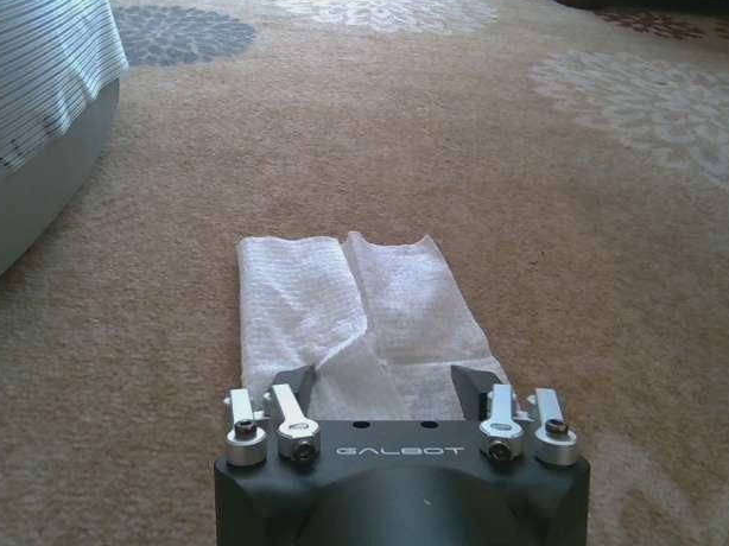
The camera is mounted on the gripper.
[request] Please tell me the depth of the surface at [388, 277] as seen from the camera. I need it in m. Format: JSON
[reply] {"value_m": 0.337}
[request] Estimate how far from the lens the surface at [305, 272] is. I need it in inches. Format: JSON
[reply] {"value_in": 12.9}
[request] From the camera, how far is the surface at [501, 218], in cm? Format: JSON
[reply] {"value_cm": 42.7}
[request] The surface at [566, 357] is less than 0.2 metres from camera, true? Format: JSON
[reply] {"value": false}
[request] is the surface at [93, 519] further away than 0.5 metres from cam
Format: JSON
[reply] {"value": false}
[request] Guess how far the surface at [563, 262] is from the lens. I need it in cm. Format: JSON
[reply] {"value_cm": 38.3}
